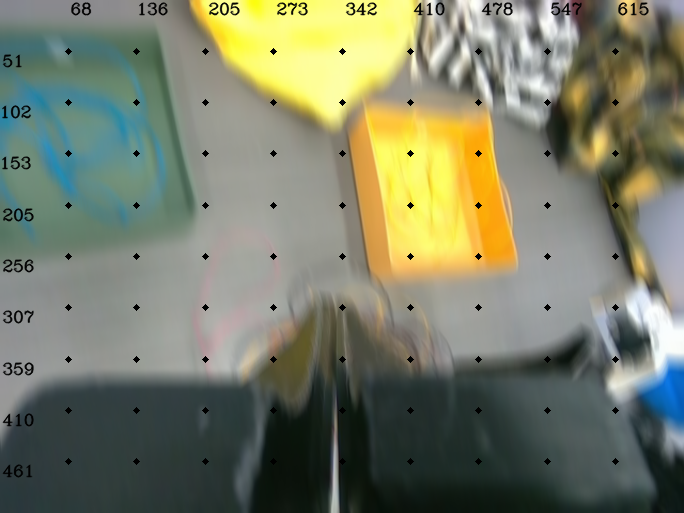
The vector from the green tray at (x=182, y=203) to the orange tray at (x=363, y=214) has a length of 8 inches.
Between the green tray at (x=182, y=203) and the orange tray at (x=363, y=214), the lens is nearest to the green tray.
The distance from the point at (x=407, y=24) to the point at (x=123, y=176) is 17 inches.
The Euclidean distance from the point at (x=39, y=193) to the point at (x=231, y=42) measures 10 inches.
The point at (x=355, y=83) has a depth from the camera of 20 inches.
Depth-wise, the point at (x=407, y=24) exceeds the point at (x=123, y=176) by 6 inches.
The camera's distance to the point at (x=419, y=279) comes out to 21 inches.
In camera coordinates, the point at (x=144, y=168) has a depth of 17 inches.
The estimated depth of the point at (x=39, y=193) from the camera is 16 inches.
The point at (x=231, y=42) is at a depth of 19 inches.
